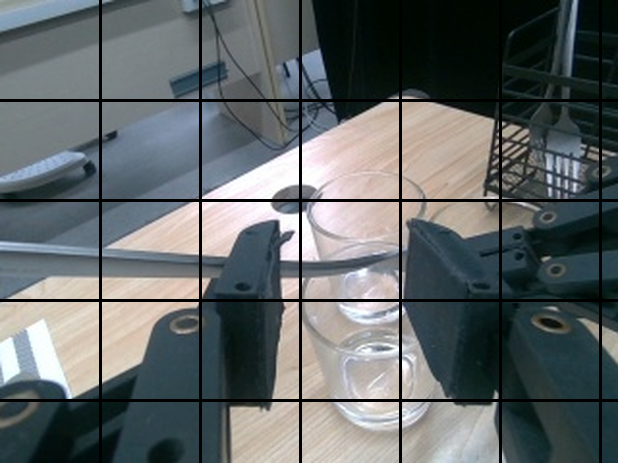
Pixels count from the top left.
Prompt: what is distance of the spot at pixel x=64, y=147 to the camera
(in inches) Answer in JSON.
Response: {"answer_in": 50.6}

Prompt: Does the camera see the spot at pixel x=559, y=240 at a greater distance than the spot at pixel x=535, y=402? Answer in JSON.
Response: {"answer": true}

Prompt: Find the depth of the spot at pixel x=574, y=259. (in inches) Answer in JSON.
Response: {"answer_in": 4.8}

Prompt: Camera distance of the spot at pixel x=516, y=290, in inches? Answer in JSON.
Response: {"answer_in": 5.3}

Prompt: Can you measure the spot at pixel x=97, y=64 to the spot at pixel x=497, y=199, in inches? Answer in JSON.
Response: {"answer_in": 51.8}

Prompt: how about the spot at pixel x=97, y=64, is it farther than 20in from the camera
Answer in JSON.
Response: {"answer": true}

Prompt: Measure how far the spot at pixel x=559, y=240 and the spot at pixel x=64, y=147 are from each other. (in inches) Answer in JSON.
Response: {"answer_in": 56.9}

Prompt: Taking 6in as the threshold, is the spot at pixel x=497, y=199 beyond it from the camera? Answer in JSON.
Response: {"answer": true}

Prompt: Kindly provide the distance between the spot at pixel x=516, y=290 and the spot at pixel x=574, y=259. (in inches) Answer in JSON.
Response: {"answer_in": 0.8}

